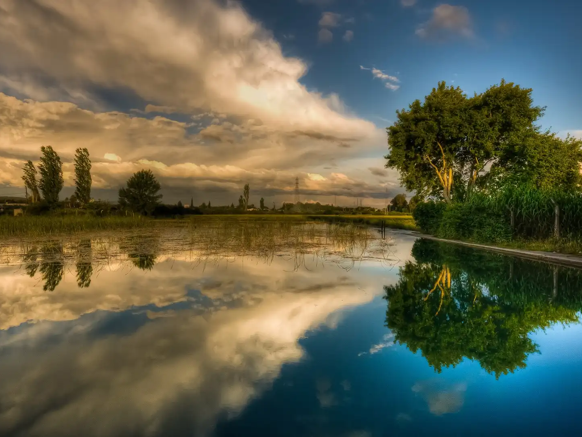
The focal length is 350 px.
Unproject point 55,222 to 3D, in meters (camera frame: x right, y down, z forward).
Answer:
(-16.07, 0.28, 22.82)

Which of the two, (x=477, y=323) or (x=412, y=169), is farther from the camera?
(x=412, y=169)

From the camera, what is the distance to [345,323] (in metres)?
5.54

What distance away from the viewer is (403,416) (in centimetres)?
301

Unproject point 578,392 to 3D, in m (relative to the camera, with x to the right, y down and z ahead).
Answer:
(2.76, 1.68, 3.45)

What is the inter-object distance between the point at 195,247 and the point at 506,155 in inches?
977

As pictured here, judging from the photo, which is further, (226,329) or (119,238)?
(119,238)

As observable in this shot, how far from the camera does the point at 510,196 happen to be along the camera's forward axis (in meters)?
17.4

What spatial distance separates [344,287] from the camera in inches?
322

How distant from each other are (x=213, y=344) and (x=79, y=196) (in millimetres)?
55155

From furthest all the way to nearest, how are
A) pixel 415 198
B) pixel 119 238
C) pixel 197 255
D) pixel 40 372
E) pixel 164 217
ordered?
pixel 164 217 → pixel 415 198 → pixel 119 238 → pixel 197 255 → pixel 40 372

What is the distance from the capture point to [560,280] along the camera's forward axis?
9007mm

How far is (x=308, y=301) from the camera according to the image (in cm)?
678

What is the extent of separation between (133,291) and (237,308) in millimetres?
2739

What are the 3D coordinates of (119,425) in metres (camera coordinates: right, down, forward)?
(-1.42, 1.72, 2.80)

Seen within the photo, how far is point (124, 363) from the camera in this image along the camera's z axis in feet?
13.1

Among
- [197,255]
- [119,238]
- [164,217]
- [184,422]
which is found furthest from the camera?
[164,217]

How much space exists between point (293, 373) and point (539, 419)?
2.21 meters

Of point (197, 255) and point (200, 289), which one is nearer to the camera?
point (200, 289)

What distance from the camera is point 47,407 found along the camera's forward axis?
3053 millimetres

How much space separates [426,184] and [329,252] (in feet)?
61.8

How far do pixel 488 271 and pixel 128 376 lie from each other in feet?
32.8

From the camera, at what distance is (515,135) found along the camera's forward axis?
25541mm
